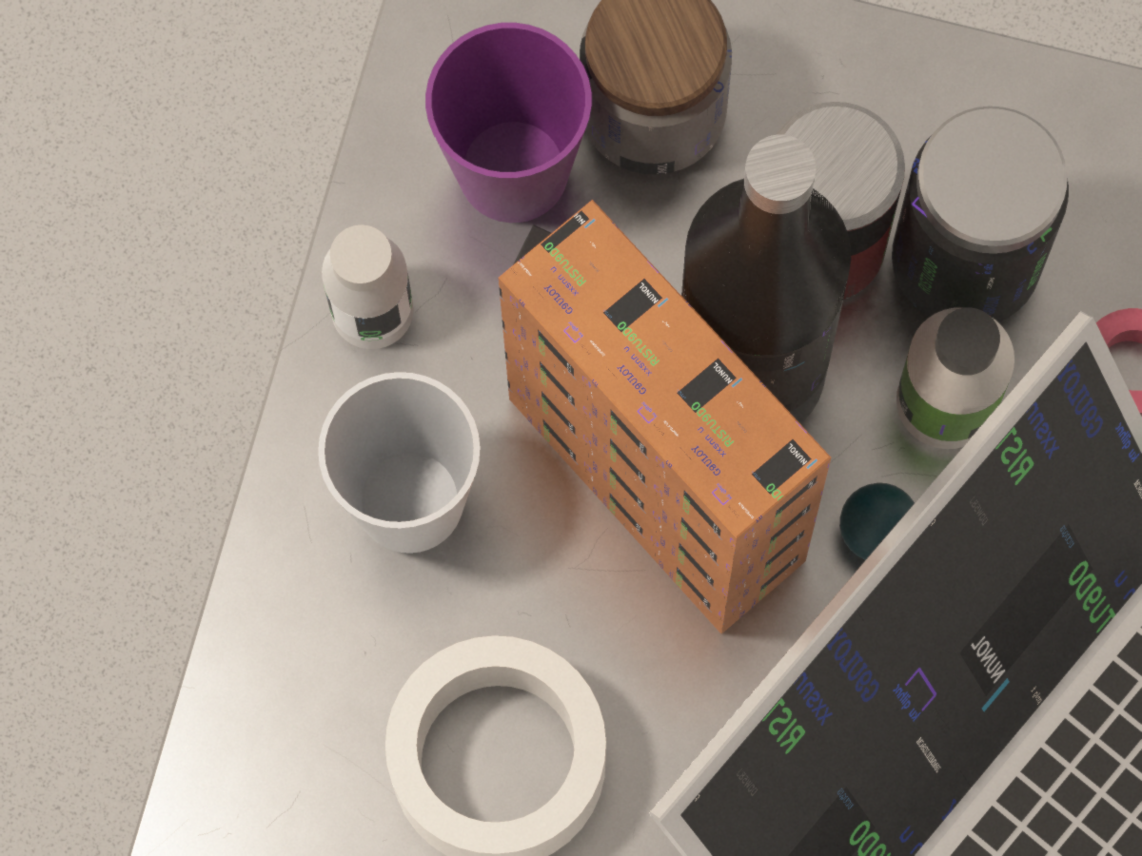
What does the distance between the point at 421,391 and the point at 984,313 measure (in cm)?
27.3

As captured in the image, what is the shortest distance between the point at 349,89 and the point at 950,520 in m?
1.160

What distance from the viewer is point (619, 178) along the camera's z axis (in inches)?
70.79

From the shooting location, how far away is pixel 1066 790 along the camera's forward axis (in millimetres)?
1697

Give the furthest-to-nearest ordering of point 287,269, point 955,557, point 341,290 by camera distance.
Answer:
point 287,269, point 341,290, point 955,557

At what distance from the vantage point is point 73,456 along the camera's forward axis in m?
2.576

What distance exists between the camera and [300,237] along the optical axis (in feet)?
8.598

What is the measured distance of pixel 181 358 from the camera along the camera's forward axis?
2.596 m

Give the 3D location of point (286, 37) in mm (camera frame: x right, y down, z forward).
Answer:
(-218, -299, 2664)

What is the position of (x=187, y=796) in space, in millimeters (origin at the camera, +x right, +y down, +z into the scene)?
(-189, 182, 1713)

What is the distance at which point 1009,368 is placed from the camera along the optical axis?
1.686 m

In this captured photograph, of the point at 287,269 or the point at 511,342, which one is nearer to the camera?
the point at 511,342

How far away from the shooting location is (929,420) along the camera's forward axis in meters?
1.720

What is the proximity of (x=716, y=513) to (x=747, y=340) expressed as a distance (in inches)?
3.80

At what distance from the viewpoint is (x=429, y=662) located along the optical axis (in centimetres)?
168.1

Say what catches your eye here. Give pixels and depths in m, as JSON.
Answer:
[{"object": "cup", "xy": [509, 117], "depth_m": 1.798}, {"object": "jar", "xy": [980, 213], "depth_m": 1.655}]

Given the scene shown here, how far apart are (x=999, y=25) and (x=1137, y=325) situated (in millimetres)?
944

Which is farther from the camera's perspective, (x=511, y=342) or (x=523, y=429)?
(x=523, y=429)
